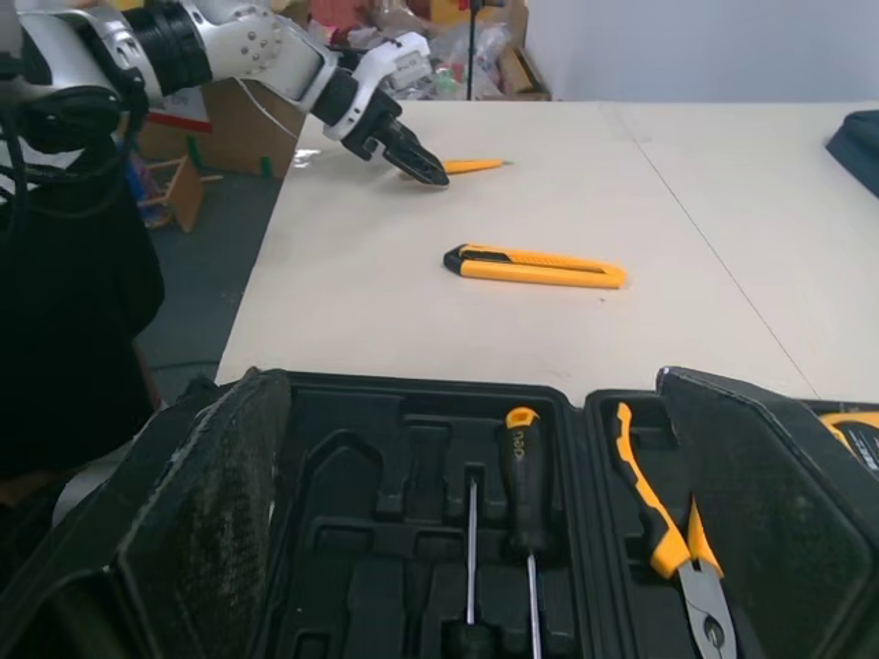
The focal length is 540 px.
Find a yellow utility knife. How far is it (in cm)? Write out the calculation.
Pixel: (481, 261)
Endpoints: (444, 258), (626, 275)
Apparent size = √((626 − 444)² + (275 − 258)²) = 183 px
True size ≈ 14.4 cm
Distance = focal length × true size / apparent size = 540 × 14.4 / 183 = 42.5 cm
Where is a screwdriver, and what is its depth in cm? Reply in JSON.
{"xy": [526, 463], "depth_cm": 27.7}
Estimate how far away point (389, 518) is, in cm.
26.6
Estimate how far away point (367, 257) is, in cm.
44.2
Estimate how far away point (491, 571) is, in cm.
24.4
